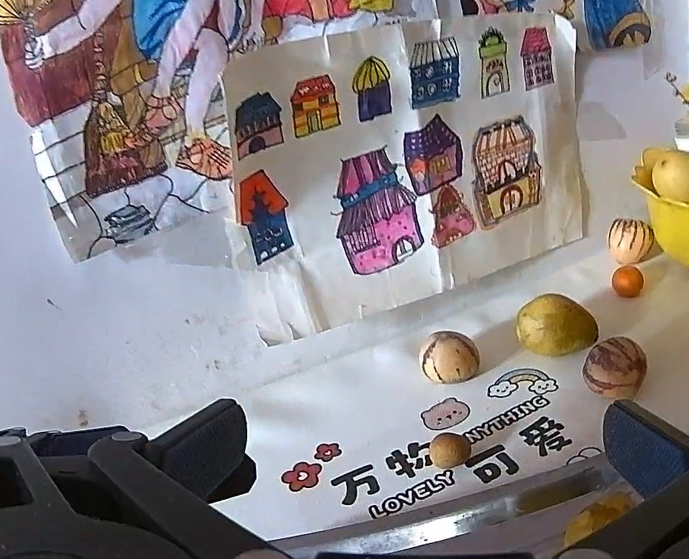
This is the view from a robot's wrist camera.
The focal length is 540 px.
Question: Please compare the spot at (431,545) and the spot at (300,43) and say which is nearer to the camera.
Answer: The spot at (431,545).

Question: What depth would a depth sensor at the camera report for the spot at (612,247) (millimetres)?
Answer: 556 millimeters.

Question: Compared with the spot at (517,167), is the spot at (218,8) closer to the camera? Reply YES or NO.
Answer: YES.

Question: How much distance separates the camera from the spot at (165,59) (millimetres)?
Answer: 407 millimeters.

